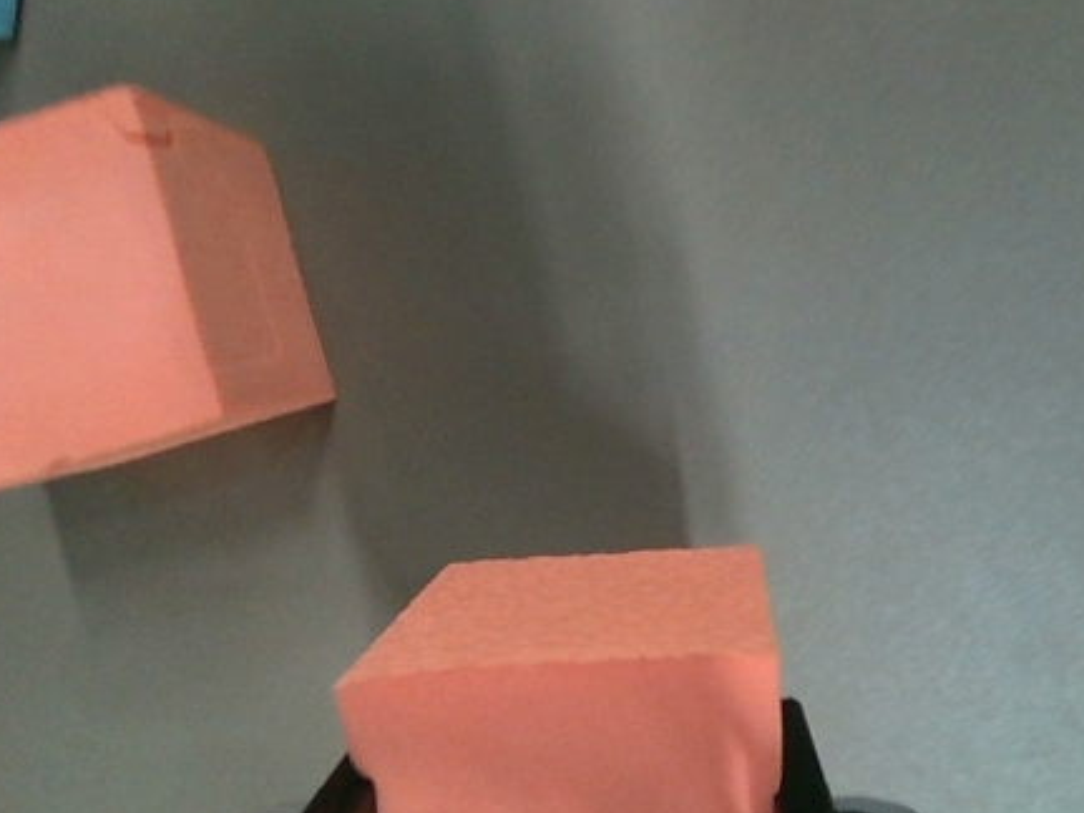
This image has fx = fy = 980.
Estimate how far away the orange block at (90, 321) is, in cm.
17.2
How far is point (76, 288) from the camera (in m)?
0.171
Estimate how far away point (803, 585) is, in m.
0.226
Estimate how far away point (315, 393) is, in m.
0.218
